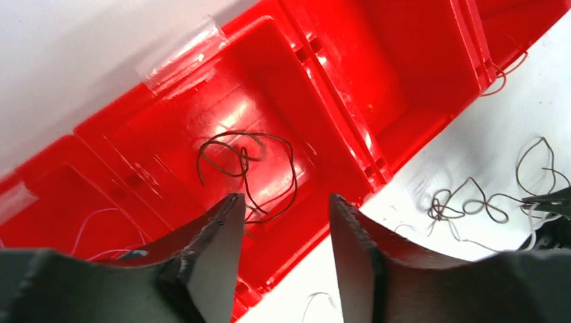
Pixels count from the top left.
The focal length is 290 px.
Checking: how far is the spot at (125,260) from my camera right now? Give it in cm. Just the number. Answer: 6.4
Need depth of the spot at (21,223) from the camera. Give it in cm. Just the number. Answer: 19.0
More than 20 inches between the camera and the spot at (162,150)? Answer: No
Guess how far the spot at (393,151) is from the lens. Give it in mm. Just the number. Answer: 263
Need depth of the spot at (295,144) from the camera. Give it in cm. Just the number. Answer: 25.5
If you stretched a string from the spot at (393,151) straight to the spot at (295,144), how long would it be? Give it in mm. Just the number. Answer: 89
